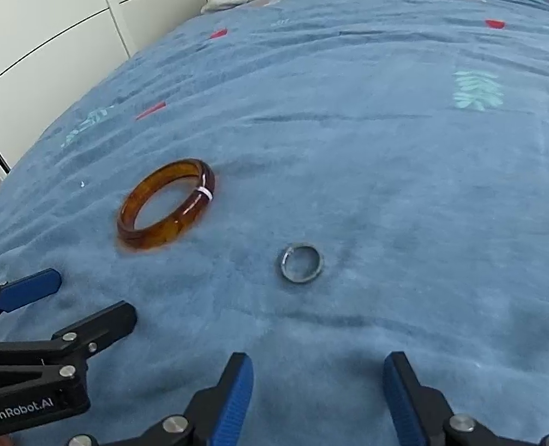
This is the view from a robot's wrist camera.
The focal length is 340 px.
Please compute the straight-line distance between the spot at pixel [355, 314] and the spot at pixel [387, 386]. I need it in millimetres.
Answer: The distance is about 37 mm.
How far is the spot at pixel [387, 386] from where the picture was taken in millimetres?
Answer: It's roughly 102 mm from the lens.
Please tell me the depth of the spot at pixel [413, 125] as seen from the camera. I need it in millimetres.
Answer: I'd say 218 mm.
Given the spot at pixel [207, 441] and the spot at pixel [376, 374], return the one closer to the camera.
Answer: The spot at pixel [207, 441] is closer.
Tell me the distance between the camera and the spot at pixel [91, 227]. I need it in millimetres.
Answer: Roughly 240 mm.
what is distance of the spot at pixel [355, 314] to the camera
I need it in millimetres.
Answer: It's roughly 134 mm from the lens.
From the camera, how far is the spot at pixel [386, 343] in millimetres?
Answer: 120 mm, roughly.
